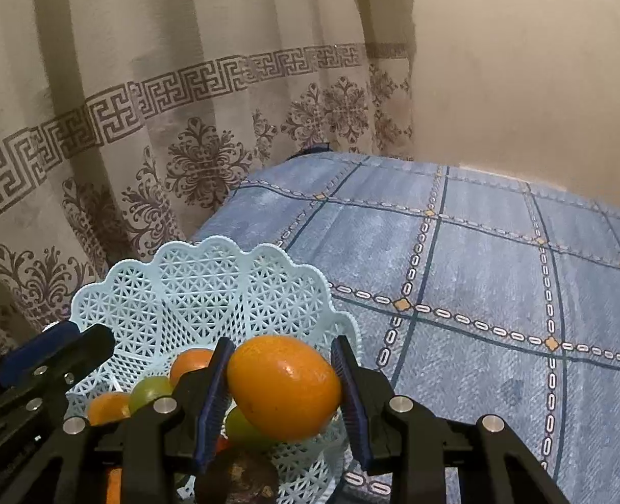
Input: Measure how far the spot at x=270, y=150 and the spot at x=439, y=39 are from each other. (in cm) Round it. Return JSON.
Output: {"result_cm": 72}
Input: The spot at x=116, y=73 vs the spot at x=270, y=150, which is nearer the lens? Return JSON.
Output: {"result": "spot at x=116, y=73"}
Input: Give me the range from the camera to the spot at x=192, y=342. (in cm) Round it. Return JSON.
Output: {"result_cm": 22}
Input: What's the distance from my viewpoint to the spot at x=397, y=220, in cm? Round it. Return JSON.
Output: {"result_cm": 31}
Input: Which object lies further away from the lens, the spot at x=218, y=68 or the spot at x=439, y=39? Return JSON.
Output: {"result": "spot at x=439, y=39"}
Input: Is the spot at x=180, y=81 more distant from the camera than 10 centimetres? Return JSON.
Output: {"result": true}
